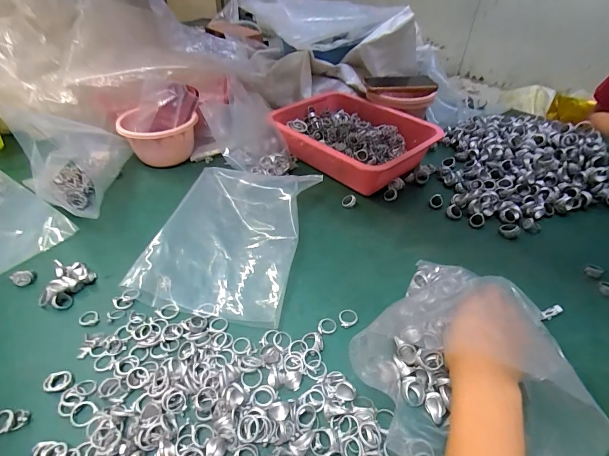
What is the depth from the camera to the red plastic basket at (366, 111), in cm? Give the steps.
Edges: (271, 113), (416, 166)
Real size across the view ≈ 31.8 cm
Size in the image = √((416 - 271)² + (166 - 113)²) = 154 px
Focal length ≈ 350 px
Distance = focal length · real size / size in the image = 350 · 31.8 / 154 = 72.3 cm
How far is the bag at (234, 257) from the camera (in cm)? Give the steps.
Edges: (121, 285), (322, 176)
Real size across the view ≈ 34.3 cm
Size in the image = √((322 - 121)² + (285 - 176)²) = 229 px
Distance = focal length · real size / size in the image = 350 · 34.3 / 229 = 52.4 cm
